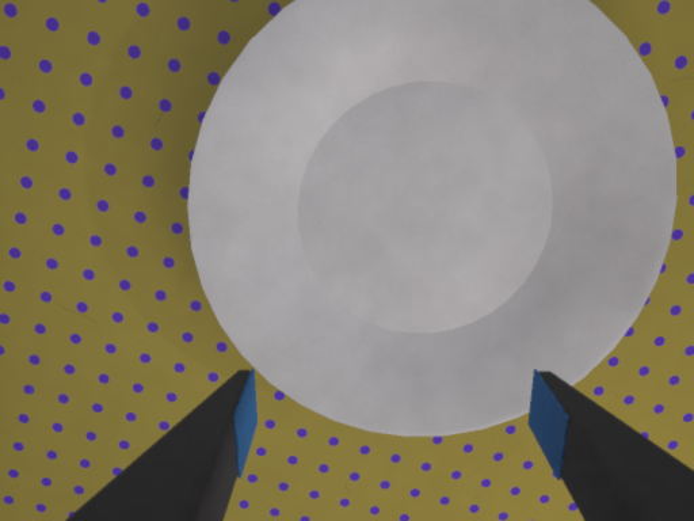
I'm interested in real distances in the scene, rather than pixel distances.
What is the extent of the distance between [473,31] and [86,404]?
9.59 inches

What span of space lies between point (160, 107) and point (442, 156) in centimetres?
12.0

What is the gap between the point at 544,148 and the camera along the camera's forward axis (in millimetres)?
223

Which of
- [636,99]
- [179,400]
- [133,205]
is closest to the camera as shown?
[636,99]

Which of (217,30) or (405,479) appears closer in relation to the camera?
(217,30)

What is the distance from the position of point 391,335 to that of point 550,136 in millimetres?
111

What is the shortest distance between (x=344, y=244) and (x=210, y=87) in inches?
3.42

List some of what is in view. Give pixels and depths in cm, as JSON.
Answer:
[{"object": "plate", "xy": [431, 204], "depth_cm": 22.9}]

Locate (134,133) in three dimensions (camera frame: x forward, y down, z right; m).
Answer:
(0.223, -0.054, -0.090)

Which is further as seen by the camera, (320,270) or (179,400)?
(179,400)

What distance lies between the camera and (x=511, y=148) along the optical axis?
223mm

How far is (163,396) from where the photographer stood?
257 mm

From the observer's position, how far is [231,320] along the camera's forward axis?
223 millimetres

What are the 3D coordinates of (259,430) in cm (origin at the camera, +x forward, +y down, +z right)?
(26.3, 8.5, -4.4)

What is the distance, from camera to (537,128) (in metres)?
0.220

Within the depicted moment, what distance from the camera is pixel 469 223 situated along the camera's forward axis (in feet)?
0.761

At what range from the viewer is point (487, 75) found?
8.38 inches

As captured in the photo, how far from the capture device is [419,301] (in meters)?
0.241
